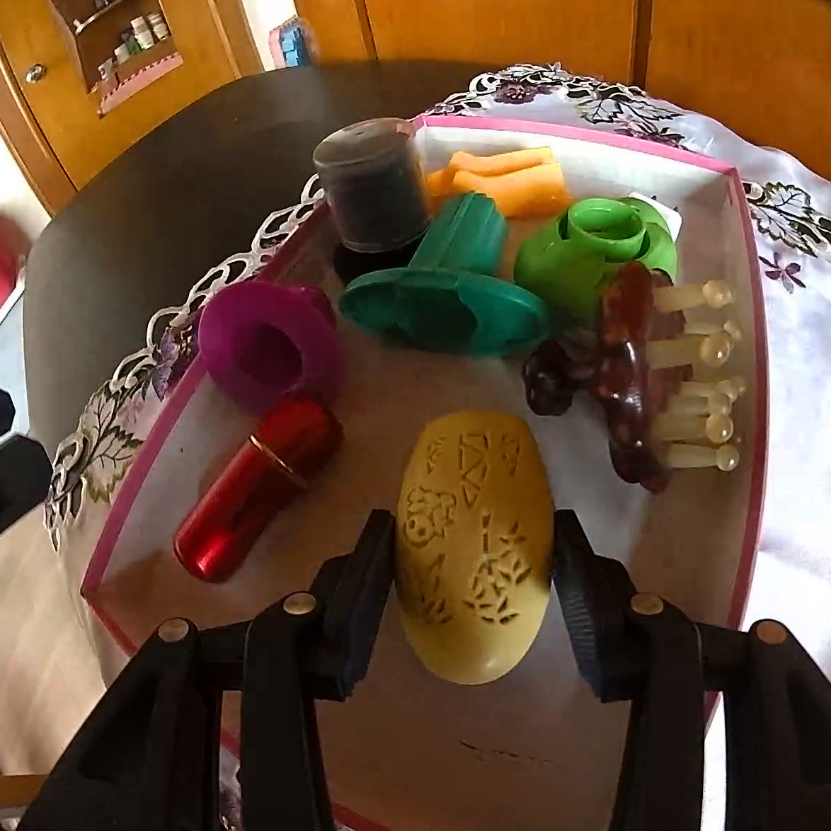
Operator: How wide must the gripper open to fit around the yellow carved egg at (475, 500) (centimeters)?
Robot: That'd be about 3.9 centimeters.
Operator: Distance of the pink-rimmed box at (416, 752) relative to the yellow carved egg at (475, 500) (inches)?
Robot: Straight line: 3.2 inches.
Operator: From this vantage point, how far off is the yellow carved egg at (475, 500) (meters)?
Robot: Depth: 0.104 meters.
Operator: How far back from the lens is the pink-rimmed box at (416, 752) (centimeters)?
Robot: 9.8 centimeters from the camera.
